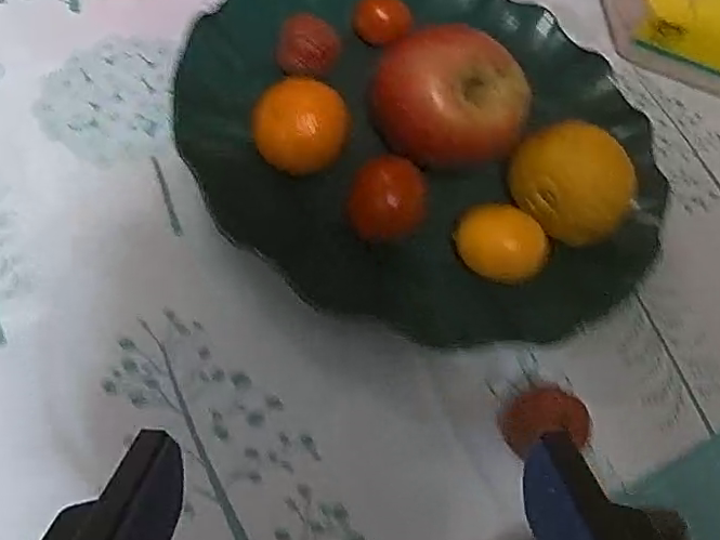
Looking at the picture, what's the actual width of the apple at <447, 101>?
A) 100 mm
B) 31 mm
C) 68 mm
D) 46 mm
C

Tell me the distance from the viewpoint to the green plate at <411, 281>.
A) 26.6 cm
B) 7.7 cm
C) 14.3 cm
A

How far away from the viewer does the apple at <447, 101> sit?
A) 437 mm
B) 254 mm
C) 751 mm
B

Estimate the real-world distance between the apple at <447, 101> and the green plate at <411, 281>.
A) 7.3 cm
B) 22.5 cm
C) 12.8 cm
A

